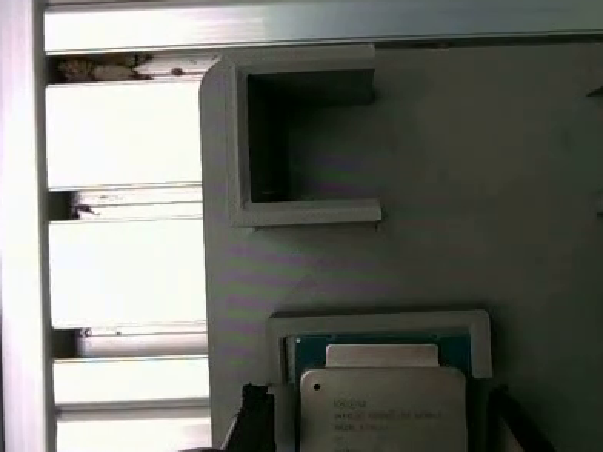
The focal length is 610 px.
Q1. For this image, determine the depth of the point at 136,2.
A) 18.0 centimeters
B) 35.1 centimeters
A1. A)

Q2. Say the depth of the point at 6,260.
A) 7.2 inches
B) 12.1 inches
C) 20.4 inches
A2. A)

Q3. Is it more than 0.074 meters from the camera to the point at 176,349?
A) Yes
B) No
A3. A)

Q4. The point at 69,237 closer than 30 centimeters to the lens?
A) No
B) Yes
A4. B)

